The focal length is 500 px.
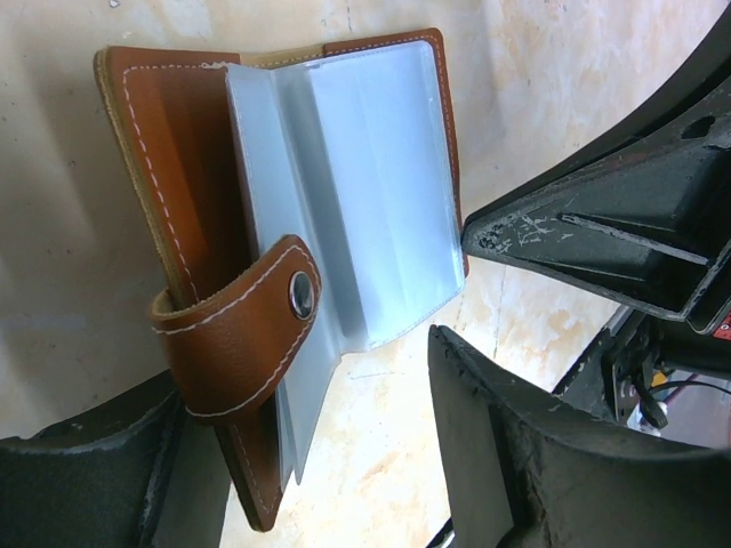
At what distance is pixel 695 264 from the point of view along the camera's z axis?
0.561 feet

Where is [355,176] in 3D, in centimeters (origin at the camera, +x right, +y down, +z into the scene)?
(-0.3, -3.0, 15.4)

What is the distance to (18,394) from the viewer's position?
4.35 inches

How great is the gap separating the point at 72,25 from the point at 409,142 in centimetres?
10.2

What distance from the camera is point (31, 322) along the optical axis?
0.363 ft

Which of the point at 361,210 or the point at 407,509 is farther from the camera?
the point at 407,509

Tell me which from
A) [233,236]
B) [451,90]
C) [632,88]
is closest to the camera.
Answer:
[233,236]

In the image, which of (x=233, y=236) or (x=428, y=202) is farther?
(x=428, y=202)

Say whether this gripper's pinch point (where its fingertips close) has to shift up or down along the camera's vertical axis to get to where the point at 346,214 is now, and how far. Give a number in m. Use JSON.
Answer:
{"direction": "up", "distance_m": 0.038}

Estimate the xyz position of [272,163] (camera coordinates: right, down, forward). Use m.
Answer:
(-0.024, -0.028, 0.124)

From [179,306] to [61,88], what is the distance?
66 millimetres

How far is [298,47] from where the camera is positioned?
154mm

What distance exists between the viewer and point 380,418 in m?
0.205

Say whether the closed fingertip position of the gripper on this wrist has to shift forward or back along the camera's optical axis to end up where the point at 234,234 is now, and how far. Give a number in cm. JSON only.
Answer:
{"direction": "back", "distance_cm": 4.3}

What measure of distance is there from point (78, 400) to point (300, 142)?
0.298 feet

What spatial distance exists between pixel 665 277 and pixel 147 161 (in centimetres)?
17.6

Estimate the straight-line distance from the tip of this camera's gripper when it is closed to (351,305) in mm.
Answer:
16

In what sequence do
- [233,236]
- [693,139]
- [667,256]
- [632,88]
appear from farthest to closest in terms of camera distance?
1. [632,88]
2. [667,256]
3. [693,139]
4. [233,236]

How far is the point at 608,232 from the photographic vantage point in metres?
0.175

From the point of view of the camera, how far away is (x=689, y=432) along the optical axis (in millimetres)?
583

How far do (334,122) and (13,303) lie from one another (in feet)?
0.314

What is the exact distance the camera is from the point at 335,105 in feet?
0.476

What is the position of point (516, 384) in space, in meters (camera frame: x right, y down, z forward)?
(0.030, 0.022, 0.100)

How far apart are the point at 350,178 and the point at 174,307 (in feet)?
0.263

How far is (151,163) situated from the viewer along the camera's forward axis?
83 mm

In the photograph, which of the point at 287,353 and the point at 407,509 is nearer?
the point at 287,353

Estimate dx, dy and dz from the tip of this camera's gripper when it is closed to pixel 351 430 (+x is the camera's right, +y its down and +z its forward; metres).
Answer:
(0.003, 0.042, 0.044)
